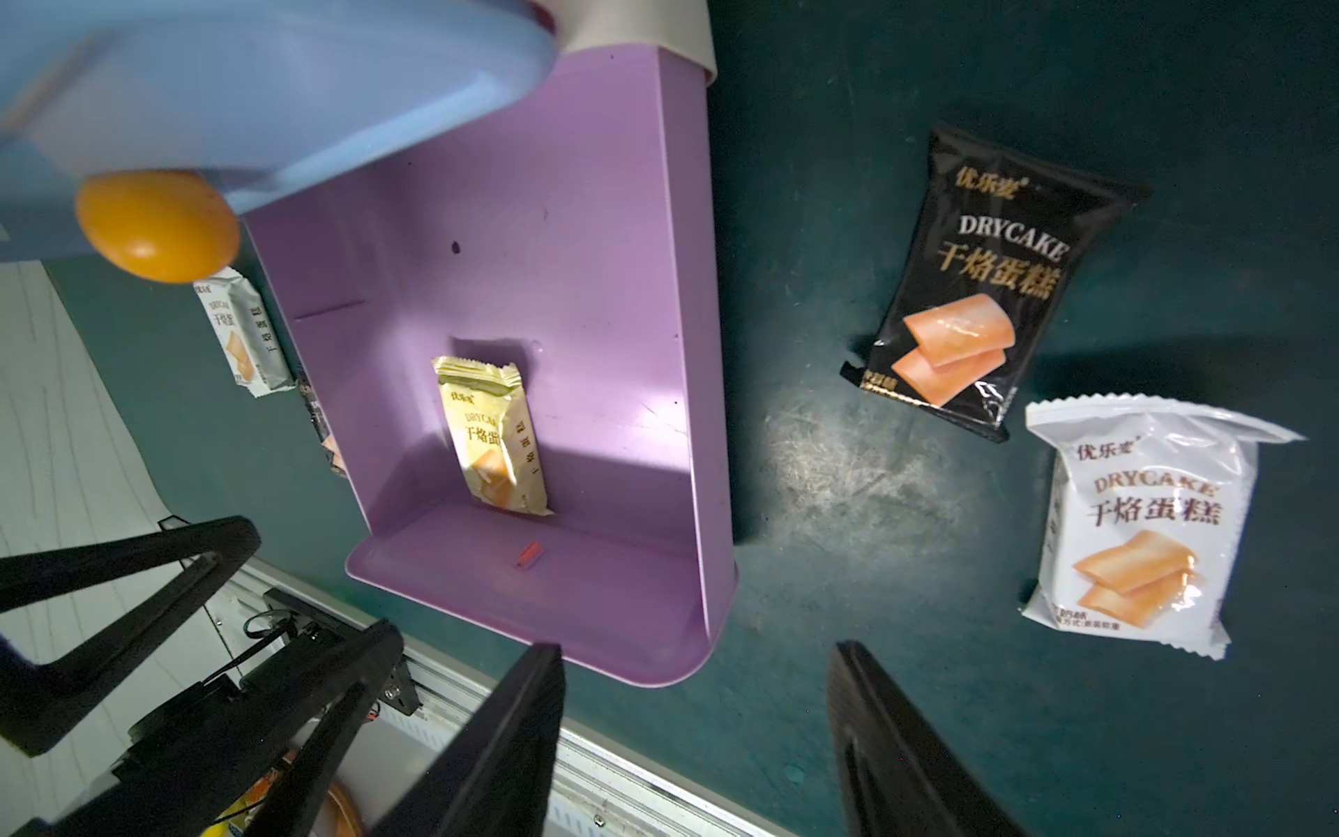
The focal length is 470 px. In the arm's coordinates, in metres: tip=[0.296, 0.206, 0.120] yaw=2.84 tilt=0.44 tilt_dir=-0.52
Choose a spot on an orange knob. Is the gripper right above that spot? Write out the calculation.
Orange knob: at (157, 226)
Where the gripper would land: (794, 450)
Gap right in the image ≈ -0.116 m
Gap up in the image ≈ 0.079 m
Image right, in the arm's axes = (cos(yaw), sin(yaw)) = (cos(2.84), sin(2.84)) = (-0.955, 0.297)
Image up, in the arm's axes = (-sin(yaw), cos(yaw)) = (-0.297, -0.955)
Move = gap right · image right + gap up · image up = -0.116 · (-0.955, 0.297) + 0.079 · (-0.297, -0.955) = (0.087, -0.110) m
Goal = tip + move = (0.296, 0.206) + (0.087, -0.110) = (0.383, 0.096) m
Distance to move = √(0.087² + (-0.110)²) = 0.140 m
Lined up (within 0.02 m)? 0.140 ≥ 0.02, so no
